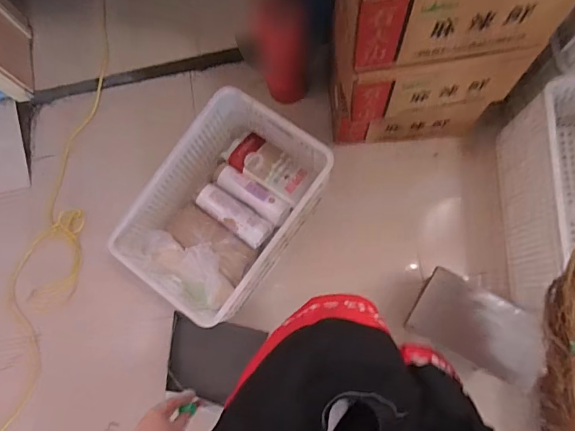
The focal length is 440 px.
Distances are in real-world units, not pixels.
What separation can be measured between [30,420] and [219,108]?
1090mm

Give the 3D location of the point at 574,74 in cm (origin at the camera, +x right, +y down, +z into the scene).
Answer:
(64.2, -31.7, 109.0)

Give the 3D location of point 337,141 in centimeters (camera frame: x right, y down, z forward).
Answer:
(13.8, -21.2, 130.0)

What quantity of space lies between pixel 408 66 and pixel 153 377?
107.3 centimetres

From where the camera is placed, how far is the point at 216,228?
4.010ft

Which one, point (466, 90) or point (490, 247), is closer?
point (466, 90)

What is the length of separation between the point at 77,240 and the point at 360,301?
993mm

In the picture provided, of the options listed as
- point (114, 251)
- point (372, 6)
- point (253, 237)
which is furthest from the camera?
point (253, 237)

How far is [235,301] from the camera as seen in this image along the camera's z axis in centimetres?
103.9

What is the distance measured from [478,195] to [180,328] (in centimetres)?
95.7

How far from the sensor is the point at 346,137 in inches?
49.71

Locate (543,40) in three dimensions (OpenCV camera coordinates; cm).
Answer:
(48.2, -33.2, 91.3)

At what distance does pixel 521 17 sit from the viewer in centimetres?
84.5

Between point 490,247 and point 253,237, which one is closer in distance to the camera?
point 253,237

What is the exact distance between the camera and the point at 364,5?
783mm

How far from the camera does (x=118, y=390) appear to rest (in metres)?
1.245

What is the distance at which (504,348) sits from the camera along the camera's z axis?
1.031 meters

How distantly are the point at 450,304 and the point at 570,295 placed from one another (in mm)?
368

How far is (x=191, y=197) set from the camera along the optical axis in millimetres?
1267

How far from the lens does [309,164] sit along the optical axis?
1.245m

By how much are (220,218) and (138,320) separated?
40.1 centimetres

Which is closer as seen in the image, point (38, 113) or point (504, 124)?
point (504, 124)

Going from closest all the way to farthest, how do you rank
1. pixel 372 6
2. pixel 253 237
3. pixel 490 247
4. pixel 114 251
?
pixel 372 6
pixel 114 251
pixel 253 237
pixel 490 247
